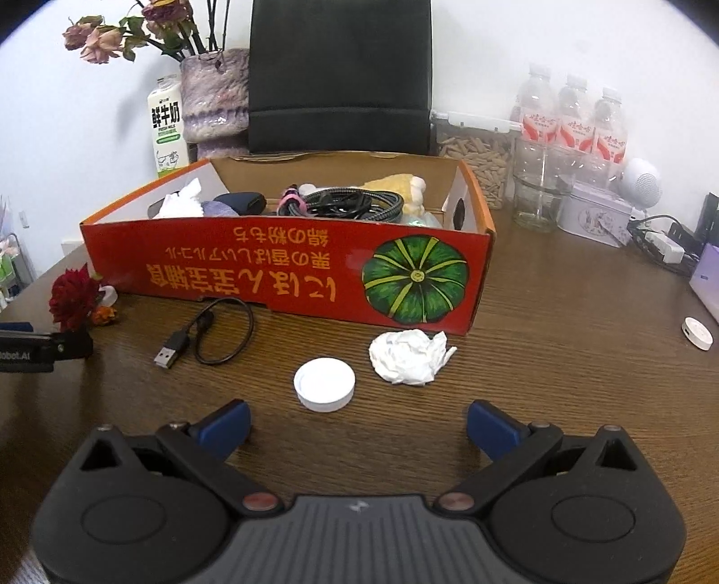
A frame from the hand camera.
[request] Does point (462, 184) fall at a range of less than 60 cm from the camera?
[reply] Yes
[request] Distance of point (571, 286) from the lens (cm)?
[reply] 25.7 cm
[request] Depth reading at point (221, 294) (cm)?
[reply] 21.9 cm
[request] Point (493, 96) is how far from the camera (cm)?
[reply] 39.0 cm
